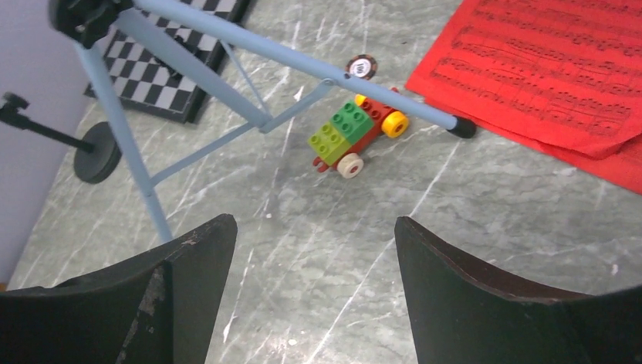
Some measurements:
Give me the depth of pixel (86, 179).
(A) 22.7 inches
(B) 34.9 inches
Answer:
(A) 22.7 inches
How far is pixel (463, 324) from me, looking through this camera?
(A) 1.6 inches
(B) 3.0 inches
Answer:
(B) 3.0 inches
Depth to pixel (483, 156), please.
(A) 6.0 inches
(B) 12.6 inches
(C) 26.1 inches
Answer:
(B) 12.6 inches
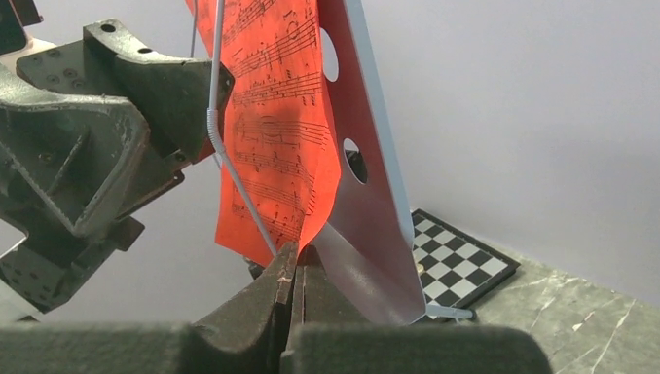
Give me the depth of pixel (55, 312).
(A) 60.1 inches
(B) 29.9 inches
(C) 42.4 inches
Answer:
(B) 29.9 inches
How far is pixel (564, 26) from me, looking through this camera?
(A) 5.9 inches
(B) 3.1 inches
(C) 20.5 inches
(D) 11.0 inches
Answer:
(C) 20.5 inches
Depth to pixel (618, 272), please.
(A) 25.1 inches
(B) 17.9 inches
Answer:
(A) 25.1 inches
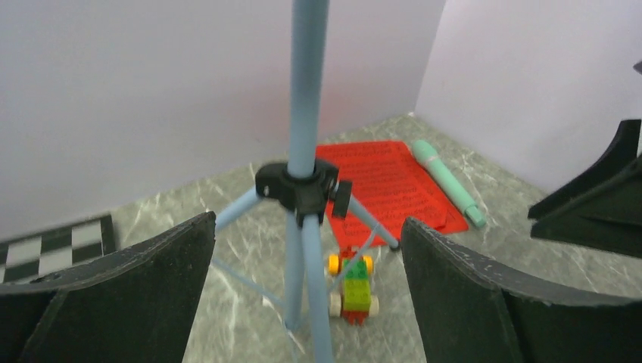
Give me the depth of pixel (428, 315).
(A) 2.1 inches
(B) 4.4 inches
(C) 1.0 inches
Answer:
(B) 4.4 inches
How far is pixel (211, 269) from me, looking through this camera?
(A) 61.4 inches
(B) 41.0 inches
(C) 18.2 inches
(D) 27.3 inches
Answer:
(C) 18.2 inches
Depth to pixel (63, 226), please.
(A) 2.3 inches
(B) 4.6 inches
(C) 18.6 inches
(D) 9.3 inches
Answer:
(C) 18.6 inches
